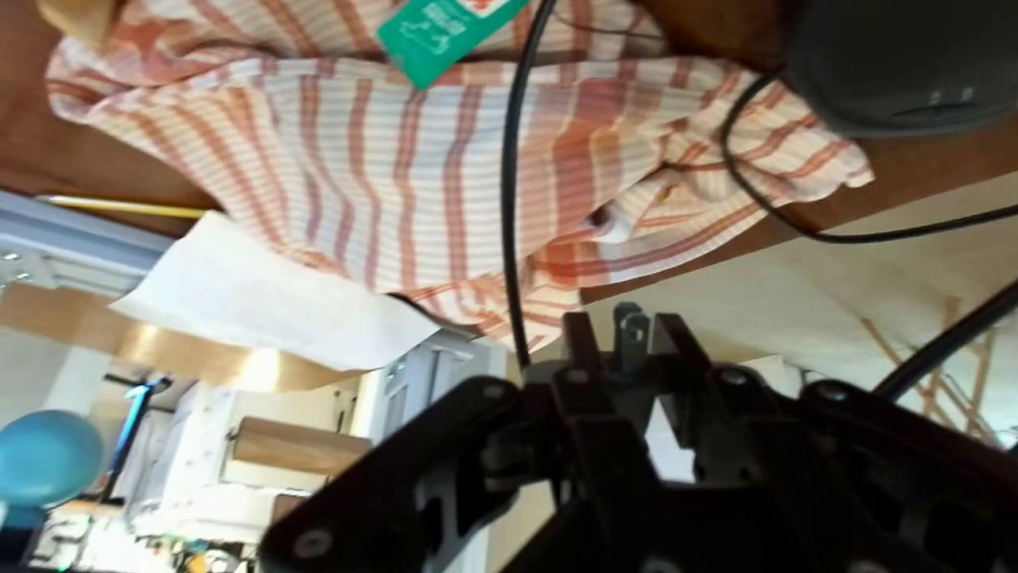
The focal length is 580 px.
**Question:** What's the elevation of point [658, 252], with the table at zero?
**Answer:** 26 mm.

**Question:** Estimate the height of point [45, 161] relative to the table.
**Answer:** 0 mm.

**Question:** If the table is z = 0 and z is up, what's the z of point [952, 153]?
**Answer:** 0 mm.

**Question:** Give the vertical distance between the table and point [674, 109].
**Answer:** 20 mm.

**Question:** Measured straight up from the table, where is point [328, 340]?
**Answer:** 40 mm.

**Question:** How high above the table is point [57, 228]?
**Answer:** 19 mm.

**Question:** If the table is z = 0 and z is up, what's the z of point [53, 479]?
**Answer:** 198 mm.

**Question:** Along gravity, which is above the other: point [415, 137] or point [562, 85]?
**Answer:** Point [415, 137].

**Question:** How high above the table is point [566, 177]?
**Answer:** 55 mm.

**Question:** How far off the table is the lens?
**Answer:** 248 mm.

